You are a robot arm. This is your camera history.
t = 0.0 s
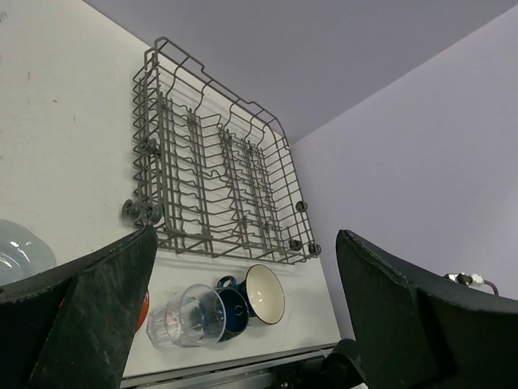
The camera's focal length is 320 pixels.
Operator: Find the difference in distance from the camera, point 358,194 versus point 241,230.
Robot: 27.0 cm
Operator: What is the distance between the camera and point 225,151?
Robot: 80.6 cm
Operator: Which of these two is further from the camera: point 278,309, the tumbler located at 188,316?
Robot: point 278,309
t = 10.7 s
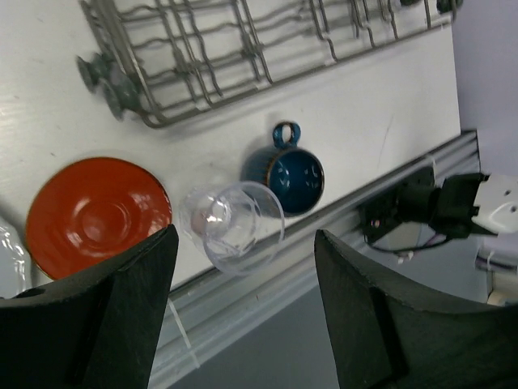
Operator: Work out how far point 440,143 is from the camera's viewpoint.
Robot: 60.4 cm
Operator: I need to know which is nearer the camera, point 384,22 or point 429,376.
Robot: point 429,376
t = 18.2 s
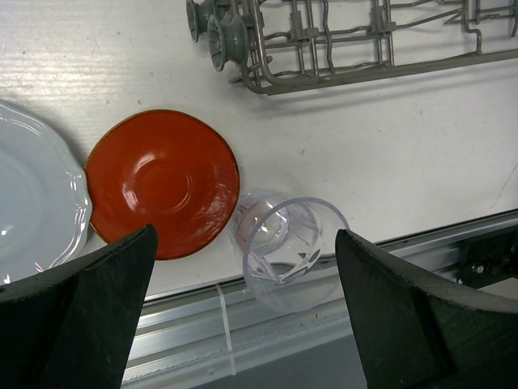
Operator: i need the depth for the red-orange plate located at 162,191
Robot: 25.6 cm
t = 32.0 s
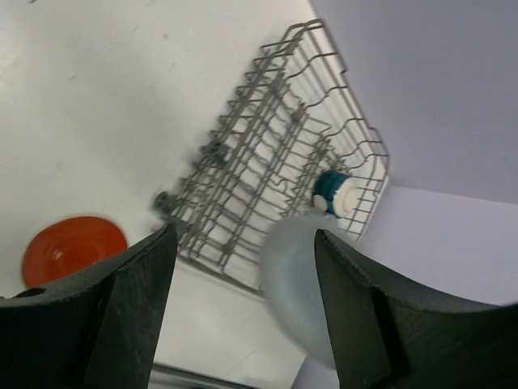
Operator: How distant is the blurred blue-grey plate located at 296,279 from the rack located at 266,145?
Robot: 35.3 cm
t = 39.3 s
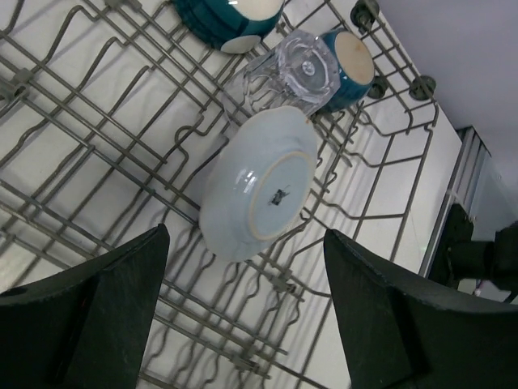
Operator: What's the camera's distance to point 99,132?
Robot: 25.4 cm
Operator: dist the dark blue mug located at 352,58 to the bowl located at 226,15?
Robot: 14.2 cm
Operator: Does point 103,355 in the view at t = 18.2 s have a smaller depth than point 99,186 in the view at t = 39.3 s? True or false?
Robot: true
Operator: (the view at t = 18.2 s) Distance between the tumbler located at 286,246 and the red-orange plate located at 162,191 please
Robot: 13.3 cm
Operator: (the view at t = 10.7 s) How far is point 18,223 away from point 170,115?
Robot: 16.5 cm
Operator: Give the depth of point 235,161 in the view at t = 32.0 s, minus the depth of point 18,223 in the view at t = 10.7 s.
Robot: 29.0 cm
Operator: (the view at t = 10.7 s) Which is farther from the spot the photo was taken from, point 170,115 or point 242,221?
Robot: point 242,221
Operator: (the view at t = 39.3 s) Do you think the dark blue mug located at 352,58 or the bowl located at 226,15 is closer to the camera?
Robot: the bowl
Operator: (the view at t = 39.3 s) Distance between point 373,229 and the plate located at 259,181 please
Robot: 26.0 cm
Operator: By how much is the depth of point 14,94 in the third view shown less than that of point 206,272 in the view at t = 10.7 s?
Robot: 14.4 cm
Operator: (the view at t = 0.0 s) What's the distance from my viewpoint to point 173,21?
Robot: 71.6 cm
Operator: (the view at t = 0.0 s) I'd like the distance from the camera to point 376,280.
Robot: 9.9 cm
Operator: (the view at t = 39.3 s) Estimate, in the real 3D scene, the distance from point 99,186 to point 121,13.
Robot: 15.4 cm
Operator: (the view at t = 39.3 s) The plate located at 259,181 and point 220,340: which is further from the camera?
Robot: point 220,340
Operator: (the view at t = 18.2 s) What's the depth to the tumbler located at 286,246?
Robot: 31.6 cm
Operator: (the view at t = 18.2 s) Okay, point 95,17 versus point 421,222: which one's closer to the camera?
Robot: point 95,17
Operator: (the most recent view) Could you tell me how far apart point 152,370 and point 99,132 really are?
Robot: 19.9 cm
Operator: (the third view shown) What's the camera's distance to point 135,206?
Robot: 24.9 cm
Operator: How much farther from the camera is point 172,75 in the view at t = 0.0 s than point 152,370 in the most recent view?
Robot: 49.4 cm
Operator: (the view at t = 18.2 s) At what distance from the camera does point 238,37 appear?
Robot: 17.0 cm
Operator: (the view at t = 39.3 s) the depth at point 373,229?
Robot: 43.9 cm
